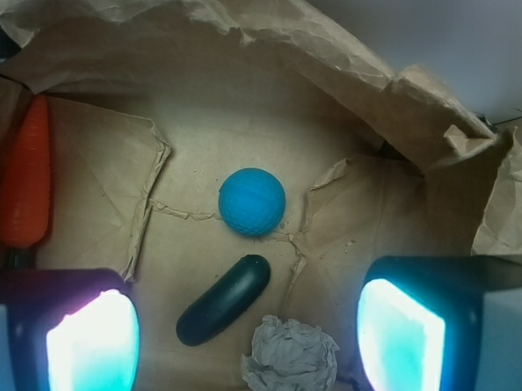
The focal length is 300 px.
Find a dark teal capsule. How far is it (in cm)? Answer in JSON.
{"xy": [225, 299], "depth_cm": 18.6}
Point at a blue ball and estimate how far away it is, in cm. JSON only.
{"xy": [251, 201], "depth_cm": 17.1}
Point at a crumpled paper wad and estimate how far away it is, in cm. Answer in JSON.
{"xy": [291, 357], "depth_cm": 15.6}
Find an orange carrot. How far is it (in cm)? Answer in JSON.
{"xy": [25, 177], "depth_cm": 18.4}
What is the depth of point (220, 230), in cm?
20.3
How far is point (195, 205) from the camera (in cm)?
20.5
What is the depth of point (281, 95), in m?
0.193
